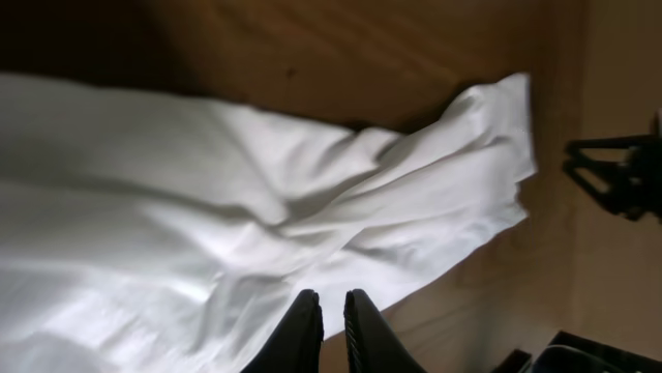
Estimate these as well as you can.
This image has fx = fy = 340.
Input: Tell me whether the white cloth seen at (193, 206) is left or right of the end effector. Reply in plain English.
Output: From the hand's current position, the white cloth is to the left.
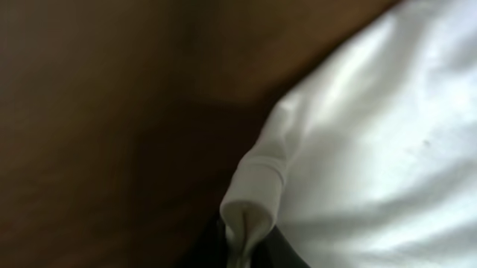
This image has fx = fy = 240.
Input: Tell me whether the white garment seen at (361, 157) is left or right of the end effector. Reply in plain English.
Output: From the hand's current position, the white garment is to the right.
